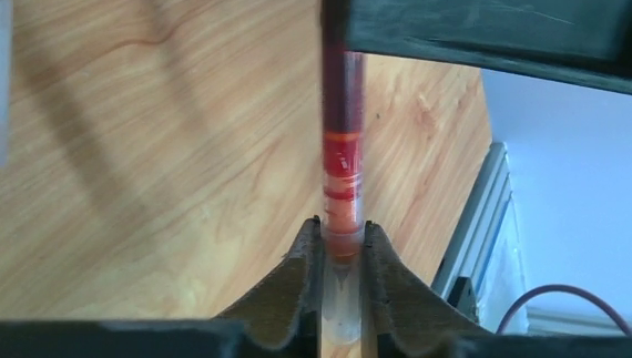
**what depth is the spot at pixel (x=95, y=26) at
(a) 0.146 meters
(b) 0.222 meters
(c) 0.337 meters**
(a)

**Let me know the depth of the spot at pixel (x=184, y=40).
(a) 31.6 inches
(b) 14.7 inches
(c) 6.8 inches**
(c)

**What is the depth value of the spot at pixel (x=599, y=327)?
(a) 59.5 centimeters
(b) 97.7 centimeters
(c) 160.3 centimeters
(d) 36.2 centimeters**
(a)

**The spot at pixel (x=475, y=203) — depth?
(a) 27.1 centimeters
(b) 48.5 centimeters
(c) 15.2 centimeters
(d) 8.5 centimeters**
(b)

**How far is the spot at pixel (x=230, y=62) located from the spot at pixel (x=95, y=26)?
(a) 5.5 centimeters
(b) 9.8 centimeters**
(a)

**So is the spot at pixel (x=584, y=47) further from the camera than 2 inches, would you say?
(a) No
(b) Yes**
(b)

